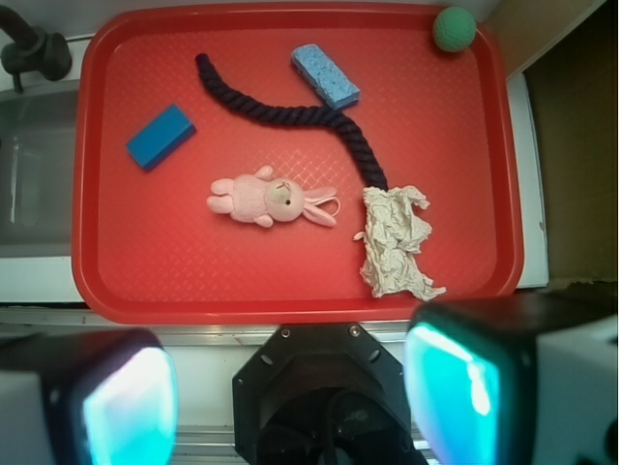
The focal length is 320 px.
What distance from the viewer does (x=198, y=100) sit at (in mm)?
323

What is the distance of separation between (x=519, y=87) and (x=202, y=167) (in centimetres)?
35.5

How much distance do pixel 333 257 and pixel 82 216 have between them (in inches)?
9.63

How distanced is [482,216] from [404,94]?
0.15m

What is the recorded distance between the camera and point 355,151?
1.027ft

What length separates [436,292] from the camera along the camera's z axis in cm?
30.1

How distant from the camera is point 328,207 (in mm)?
315

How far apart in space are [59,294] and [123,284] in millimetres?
74

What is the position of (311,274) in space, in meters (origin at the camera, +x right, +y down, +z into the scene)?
(0.017, 0.036, 0.310)

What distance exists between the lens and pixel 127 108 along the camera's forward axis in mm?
322

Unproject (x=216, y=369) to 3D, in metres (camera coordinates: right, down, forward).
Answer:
(-0.074, 0.126, 0.302)

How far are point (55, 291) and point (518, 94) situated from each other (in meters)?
0.54

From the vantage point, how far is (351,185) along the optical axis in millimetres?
317

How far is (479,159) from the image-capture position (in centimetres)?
32.2

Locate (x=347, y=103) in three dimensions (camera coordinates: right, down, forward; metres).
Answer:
(0.054, -0.134, 0.317)

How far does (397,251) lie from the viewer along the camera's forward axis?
0.29m

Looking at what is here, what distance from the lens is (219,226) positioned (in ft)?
1.03

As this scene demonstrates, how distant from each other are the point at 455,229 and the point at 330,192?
132mm
